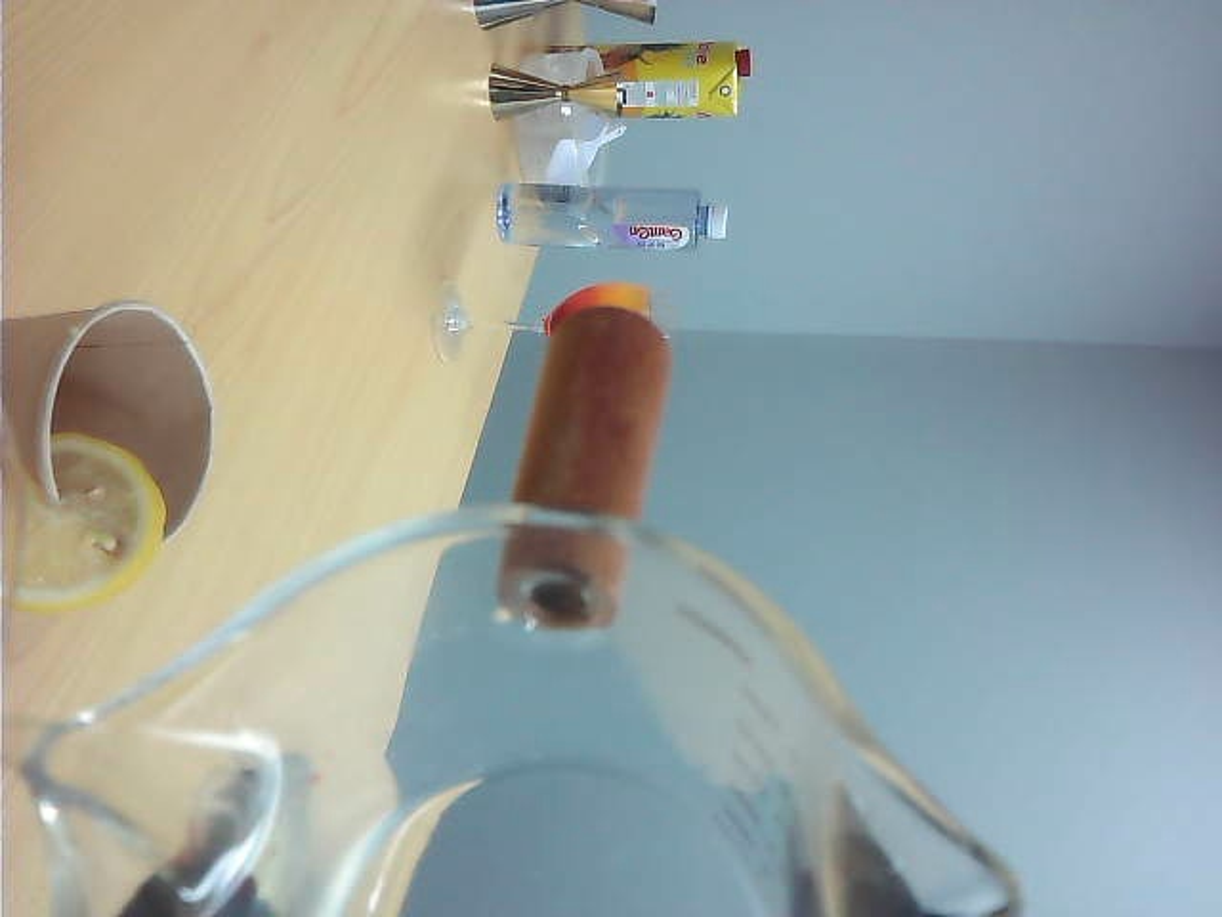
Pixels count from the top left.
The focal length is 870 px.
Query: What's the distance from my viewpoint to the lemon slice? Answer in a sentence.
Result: I'd estimate 23.7 centimetres.
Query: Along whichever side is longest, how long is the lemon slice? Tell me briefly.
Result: 4.8 centimetres end to end.
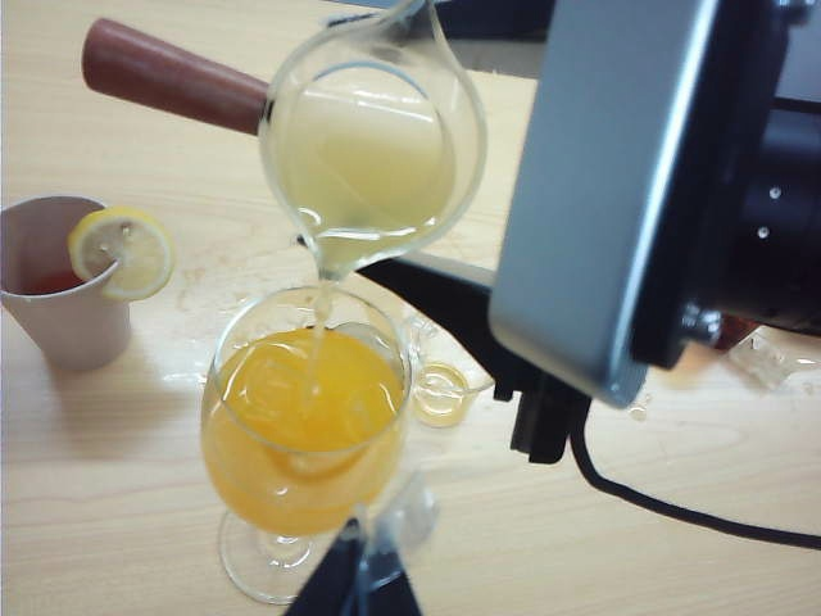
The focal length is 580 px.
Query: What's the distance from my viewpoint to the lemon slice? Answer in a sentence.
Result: I'd estimate 32.0 centimetres.
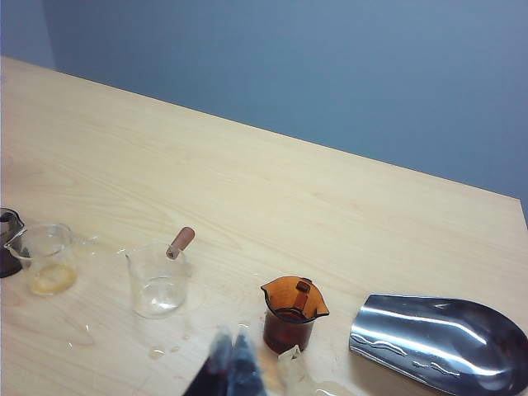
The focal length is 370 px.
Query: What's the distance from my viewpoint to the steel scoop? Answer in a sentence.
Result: I'd estimate 39.9 centimetres.
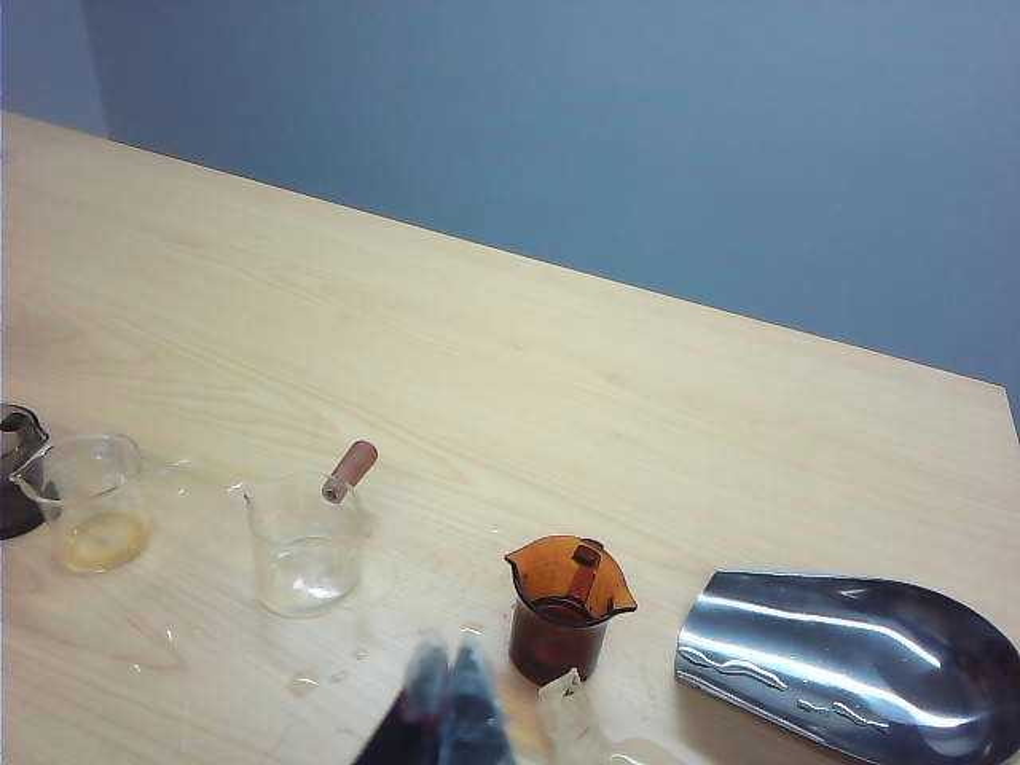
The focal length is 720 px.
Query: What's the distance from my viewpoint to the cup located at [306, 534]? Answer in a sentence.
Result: I'd estimate 46.5 centimetres.
